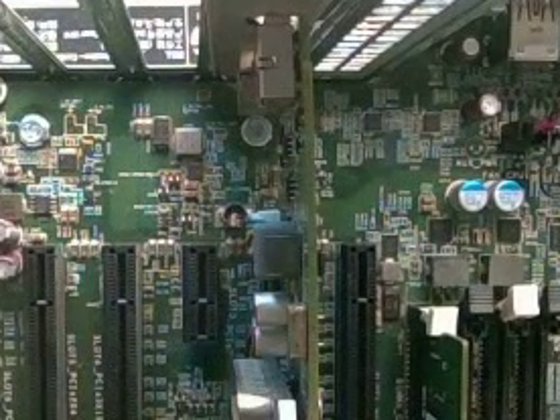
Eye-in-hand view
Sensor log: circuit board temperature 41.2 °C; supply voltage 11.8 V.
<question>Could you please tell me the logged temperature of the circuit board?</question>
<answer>41.2 °C</answer>
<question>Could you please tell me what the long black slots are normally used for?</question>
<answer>Plugging in expansion cards</answer>
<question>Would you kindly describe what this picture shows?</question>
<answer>It shows a close view of a green computer circuit board with long black slots, small electronic components and a card standing upright in the middle.</answer>
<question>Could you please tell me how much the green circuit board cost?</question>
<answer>I'm sorry, but the photo doesn't show what the board cost.</answer>
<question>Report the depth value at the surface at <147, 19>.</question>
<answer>211 mm.</answer>
